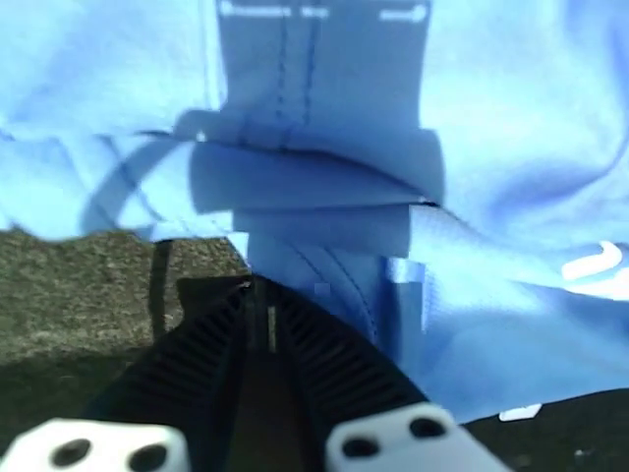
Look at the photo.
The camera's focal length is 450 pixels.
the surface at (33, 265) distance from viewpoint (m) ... 0.11
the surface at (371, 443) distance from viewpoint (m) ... 0.08
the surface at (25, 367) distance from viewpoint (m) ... 0.13
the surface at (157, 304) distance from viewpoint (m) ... 0.12
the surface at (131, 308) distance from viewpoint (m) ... 0.12
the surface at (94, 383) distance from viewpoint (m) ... 0.14
